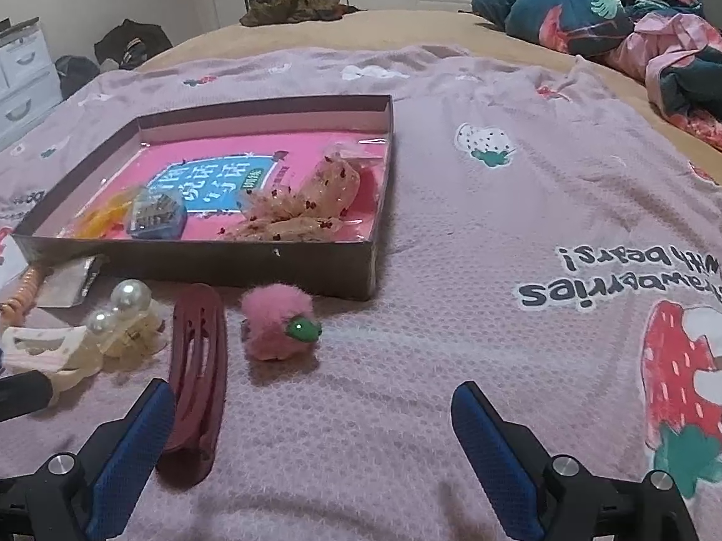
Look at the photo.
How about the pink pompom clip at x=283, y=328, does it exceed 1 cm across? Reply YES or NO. YES.
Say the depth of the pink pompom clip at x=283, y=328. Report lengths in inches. It's about 6.7 in away.
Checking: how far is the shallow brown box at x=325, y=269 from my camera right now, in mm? 204 mm, roughly.
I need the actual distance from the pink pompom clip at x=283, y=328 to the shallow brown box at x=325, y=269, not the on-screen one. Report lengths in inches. My estimate is 1.9 in.
